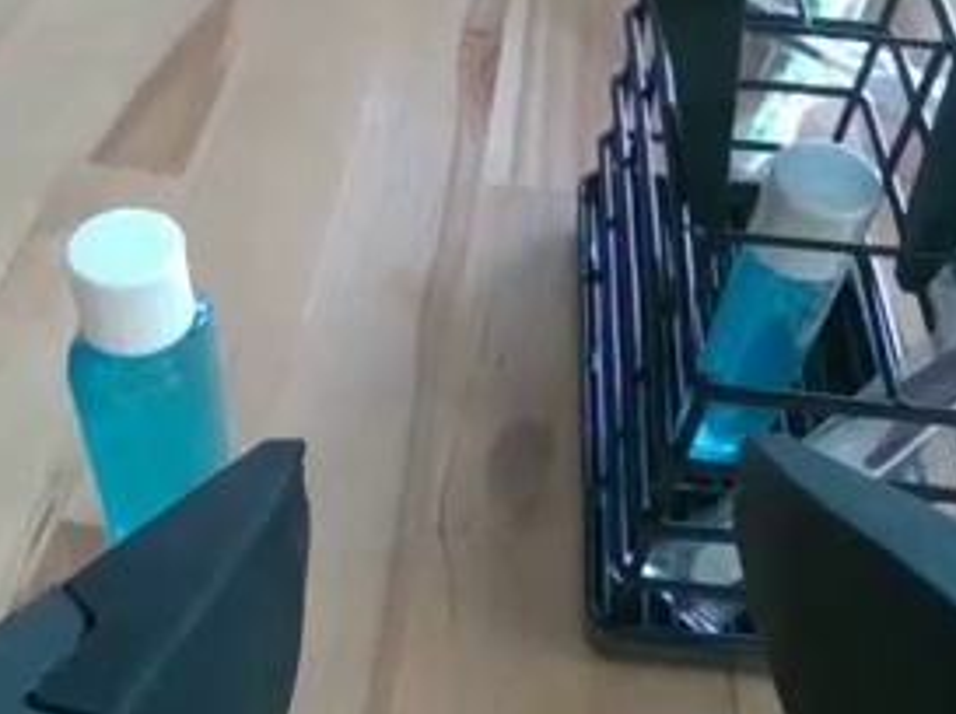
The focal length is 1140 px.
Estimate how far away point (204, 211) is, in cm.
35.1
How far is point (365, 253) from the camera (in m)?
0.344
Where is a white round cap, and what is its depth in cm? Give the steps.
Position in the image: (124, 246)
Opposite edges: (118, 212), (144, 353)
Apparent span = sqrt((144 - 118)^2 + (353 - 212)^2) = 143 px
True span: about 2.8 cm
Distance from the camera = focal length * true span / apparent span = 1140 * 2.8 / 143 = 22.3 cm
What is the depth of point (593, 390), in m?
0.304
